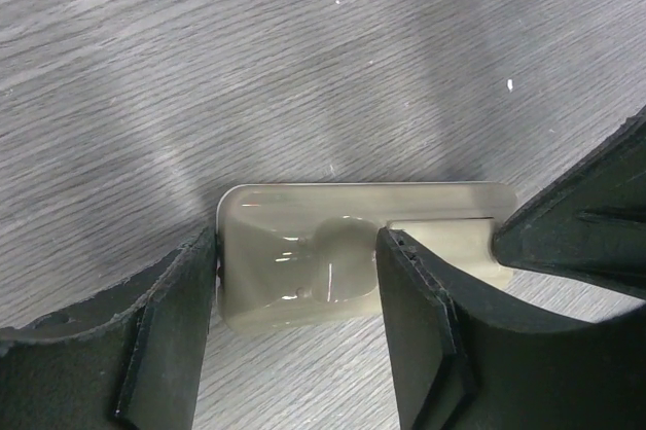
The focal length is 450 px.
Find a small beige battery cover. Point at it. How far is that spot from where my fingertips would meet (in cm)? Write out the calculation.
Where the fingertips would meet: pixel (304, 238), depth ≈ 14.9 cm
Small beige battery cover: pixel (296, 229), depth ≈ 14.4 cm
Ahead = object depth - fingertip depth = 14.4 - 14.9 = -0.5 cm
Right of the fingertips ≈ -0.2 cm
Down from the fingertips ≈ -0.3 cm
Straight-line distance = √(ahead² + right² + down²) = √((-0.5)² + (-0.2)² + (-0.3)²) = 0.6 cm
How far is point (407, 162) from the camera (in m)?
0.19
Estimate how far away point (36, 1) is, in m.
0.12
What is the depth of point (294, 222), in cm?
14.5
